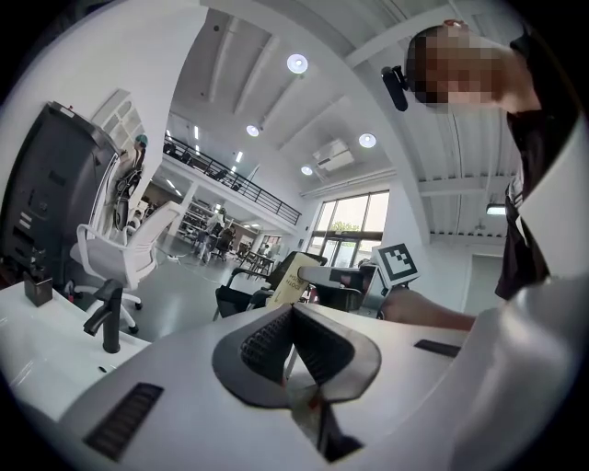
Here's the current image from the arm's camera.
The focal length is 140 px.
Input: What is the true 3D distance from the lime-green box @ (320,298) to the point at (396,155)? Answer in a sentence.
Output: The camera can't see the lime-green box from here.
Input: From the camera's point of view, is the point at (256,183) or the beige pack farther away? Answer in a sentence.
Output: I'd go with the point at (256,183).
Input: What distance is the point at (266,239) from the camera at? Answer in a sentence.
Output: I'd say 681 cm.
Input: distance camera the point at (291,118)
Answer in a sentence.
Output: The camera is 438 cm from the point at (291,118).
